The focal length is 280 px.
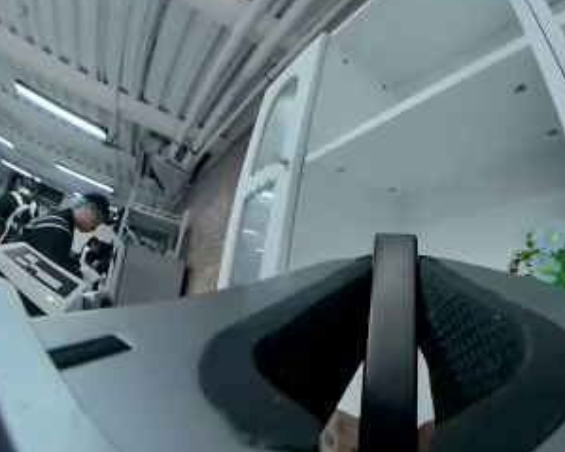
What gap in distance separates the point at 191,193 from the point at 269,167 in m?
3.618

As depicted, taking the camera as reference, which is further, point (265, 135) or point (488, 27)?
point (265, 135)

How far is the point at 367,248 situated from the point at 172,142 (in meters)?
2.892

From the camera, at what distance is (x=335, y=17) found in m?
1.078

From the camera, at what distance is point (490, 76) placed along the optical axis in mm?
197

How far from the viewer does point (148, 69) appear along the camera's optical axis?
8.228 ft

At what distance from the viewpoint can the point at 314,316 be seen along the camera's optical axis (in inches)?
3.17

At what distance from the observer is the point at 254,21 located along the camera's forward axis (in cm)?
121.5

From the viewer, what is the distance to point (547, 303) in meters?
0.054

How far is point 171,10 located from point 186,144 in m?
1.353

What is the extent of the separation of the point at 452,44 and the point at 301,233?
50.3 centimetres

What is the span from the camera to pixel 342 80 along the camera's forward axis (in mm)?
555

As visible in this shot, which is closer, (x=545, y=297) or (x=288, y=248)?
(x=545, y=297)

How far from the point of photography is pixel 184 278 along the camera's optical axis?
297.2 centimetres

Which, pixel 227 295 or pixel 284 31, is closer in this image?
pixel 227 295

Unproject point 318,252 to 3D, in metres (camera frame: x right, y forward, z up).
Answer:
(0.055, 0.477, -0.043)

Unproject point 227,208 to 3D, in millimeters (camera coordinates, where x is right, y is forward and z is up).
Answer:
(-380, 2137, 110)

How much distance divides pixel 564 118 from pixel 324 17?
1309 millimetres

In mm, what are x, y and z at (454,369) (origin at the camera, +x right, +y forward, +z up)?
(46, 77, -47)

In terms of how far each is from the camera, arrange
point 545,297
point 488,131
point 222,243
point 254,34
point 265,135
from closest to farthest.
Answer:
1. point 545,297
2. point 488,131
3. point 265,135
4. point 254,34
5. point 222,243

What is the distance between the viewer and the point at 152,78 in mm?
2619

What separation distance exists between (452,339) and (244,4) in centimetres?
193.3

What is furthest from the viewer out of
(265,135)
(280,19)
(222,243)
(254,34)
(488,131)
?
(222,243)
